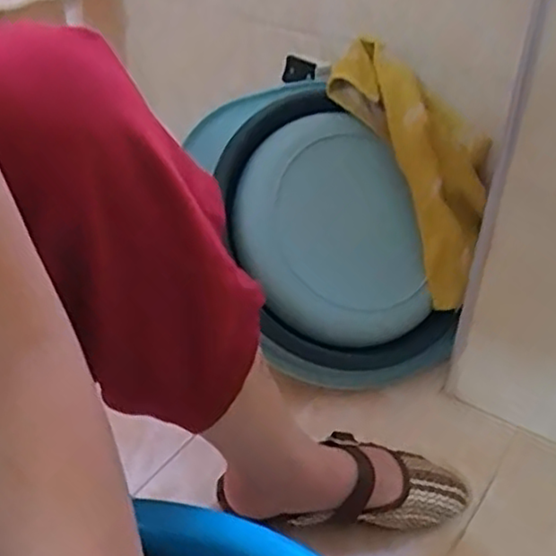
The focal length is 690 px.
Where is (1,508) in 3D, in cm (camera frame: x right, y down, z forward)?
(-12.1, 10.1, 30.3)

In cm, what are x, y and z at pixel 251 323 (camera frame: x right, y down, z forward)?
(-1.8, 3.1, 46.4)

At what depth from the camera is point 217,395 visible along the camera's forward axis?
486 millimetres

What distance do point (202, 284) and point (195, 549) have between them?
7.72 inches

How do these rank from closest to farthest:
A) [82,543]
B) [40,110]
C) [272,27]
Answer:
[82,543] → [40,110] → [272,27]

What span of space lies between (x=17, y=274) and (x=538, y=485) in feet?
2.02

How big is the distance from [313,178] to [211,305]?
1.325ft

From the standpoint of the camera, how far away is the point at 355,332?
0.80 metres

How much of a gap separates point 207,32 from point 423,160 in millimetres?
424

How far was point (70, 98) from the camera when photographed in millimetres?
362

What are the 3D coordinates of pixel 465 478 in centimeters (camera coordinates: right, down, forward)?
(20.3, 21.6, 72.2)

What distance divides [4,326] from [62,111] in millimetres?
129

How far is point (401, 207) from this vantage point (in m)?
0.82

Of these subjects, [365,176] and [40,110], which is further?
[365,176]

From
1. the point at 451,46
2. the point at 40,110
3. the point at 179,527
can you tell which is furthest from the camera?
the point at 451,46

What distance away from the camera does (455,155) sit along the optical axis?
824 mm

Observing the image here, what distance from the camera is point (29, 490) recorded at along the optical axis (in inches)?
11.79

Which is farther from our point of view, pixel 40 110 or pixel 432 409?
pixel 432 409

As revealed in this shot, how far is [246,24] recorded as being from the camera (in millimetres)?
1017

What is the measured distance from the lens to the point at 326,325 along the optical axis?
787 mm

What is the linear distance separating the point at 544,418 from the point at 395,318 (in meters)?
0.20

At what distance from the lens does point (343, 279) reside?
790 millimetres

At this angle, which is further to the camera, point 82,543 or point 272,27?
point 272,27
